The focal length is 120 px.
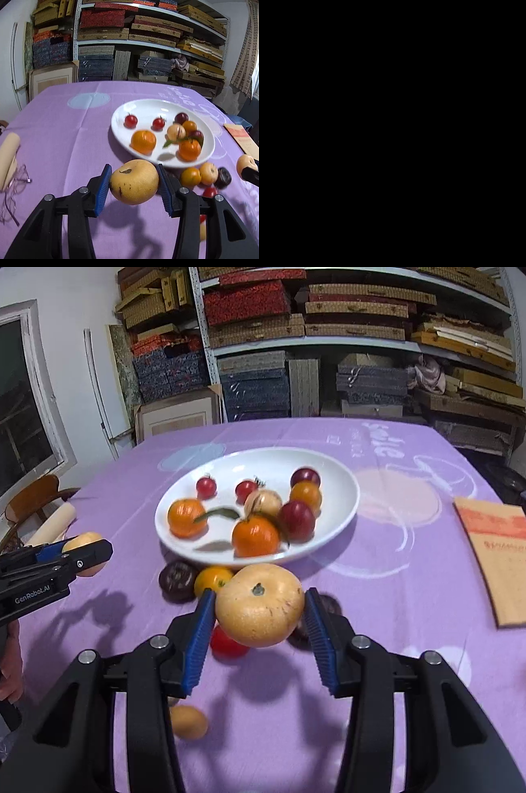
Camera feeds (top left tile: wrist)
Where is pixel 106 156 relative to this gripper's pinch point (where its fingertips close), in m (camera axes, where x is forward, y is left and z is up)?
(0.105, 0.051, -0.011)

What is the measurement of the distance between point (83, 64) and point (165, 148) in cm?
130.6

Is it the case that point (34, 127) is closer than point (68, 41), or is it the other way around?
point (34, 127)

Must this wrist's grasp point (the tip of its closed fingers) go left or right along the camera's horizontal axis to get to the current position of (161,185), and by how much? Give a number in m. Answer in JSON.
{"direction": "right", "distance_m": 0.022}

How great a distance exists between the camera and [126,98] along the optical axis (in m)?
0.464

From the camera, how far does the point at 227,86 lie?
49.67 inches

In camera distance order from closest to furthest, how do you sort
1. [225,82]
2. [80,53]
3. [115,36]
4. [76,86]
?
[76,86] < [115,36] < [80,53] < [225,82]

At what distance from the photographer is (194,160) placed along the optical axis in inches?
8.48

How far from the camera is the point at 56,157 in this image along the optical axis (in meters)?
0.215

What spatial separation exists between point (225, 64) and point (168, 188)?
6.667 ft

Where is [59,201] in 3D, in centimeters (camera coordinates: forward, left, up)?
(6.4, 5.0, -4.9)

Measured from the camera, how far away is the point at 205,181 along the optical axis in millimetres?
174

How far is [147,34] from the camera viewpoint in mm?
1019

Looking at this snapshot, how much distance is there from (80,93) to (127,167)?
1.600ft

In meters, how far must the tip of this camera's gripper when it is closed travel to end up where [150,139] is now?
0.096

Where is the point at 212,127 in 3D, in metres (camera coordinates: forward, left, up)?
(0.361, -0.294, 0.010)

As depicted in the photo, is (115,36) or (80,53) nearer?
(115,36)

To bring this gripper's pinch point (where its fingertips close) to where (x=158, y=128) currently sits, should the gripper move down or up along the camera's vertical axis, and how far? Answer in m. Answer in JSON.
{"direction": "up", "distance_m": 0.044}

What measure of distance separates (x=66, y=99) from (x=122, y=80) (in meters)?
1.019

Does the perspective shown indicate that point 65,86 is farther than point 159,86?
No

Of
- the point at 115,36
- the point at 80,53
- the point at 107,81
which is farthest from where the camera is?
the point at 80,53

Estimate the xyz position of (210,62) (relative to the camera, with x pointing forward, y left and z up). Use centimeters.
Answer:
(117.5, -104.7, 90.5)

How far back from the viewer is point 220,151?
26.6cm

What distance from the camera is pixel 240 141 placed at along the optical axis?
301 mm

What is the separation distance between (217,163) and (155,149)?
0.165m

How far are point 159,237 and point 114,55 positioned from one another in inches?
57.33

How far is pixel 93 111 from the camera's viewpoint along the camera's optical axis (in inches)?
14.47
